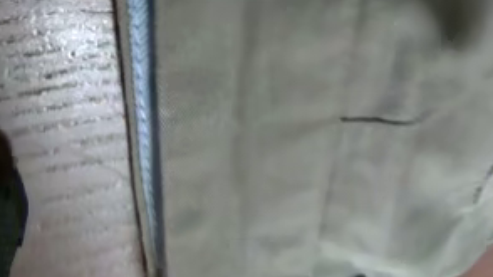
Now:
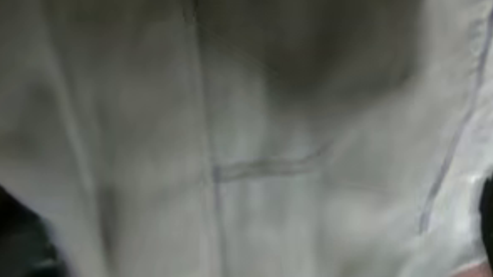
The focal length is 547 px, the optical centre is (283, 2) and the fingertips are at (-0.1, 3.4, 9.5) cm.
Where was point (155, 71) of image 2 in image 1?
[319, 43]
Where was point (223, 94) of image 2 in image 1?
[363, 65]
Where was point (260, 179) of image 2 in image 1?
[373, 125]
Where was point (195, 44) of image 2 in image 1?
[353, 29]
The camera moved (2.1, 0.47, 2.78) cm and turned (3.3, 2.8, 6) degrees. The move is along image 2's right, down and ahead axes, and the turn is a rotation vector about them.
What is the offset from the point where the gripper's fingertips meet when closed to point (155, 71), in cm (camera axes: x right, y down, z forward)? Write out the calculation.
Match in image 1: (319, 43)
Lens distortion: small
Corrected for the turn = (319, 43) rotated by (-3.3, -2.8, -6) degrees = (298, 72)
Disparity in x = 298 - 155 = 143 px
Pixels from centre = 298 - 283 = 15 px
Depth = (focal length * move right - pixels from centre * move ahead) / disparity = (547 * 2.1 - 15 * 2.78) / 143 = (1148.7 - 41.7) / 143 = 1107 / 143 = 7.7 cm
Right of the camera = (x - centre x) * depth / focal length = (155 - 283) * 7.7 / 547 = -1.8 cm
Down from the camera = (y - centre y) * depth / focal length = (71 - 2) * 7.7 / 547 = 1.0 cm
Offset = (right, down, depth) - fingertips = (-1.8, 1.0, 7.7) - (-0.1, 3.4, 9.5) = (-1.7, -2.4, -1.8) cm
Between the fingers? no
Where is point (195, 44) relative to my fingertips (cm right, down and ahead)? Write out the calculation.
Match in image 1: (353, 29)
Lens distortion: small
Corrected for the turn = (353, 29) rotated by (-3.3, -2.8, -6) degrees = (330, 54)
Disparity in x = 330 - 195 = 135 px
Pixels from centre = 330 - 283 = 47 px
Depth = (focal length * move right - pixels from centre * move ahead) / disparity = (547 * 2.1 - 47 * 2.78) / 135 = (1148.7 - 130.66) / 135 = 1018.04 / 135 = 7.5 cm
Right of the camera = (x - centre x) * depth / focal length = (195 - 283) * 7.5 / 547 = -1.2 cm
Down from the camera = (y - centre y) * depth / focal length = (44 - 2) * 7.5 / 547 = 0.6 cm
Offset = (right, down, depth) - fingertips = (-1.2, 0.6, 7.5) - (-0.1, 3.4, 9.5) = (-1.1, -2.8, -2.0) cm
Between the fingers? no
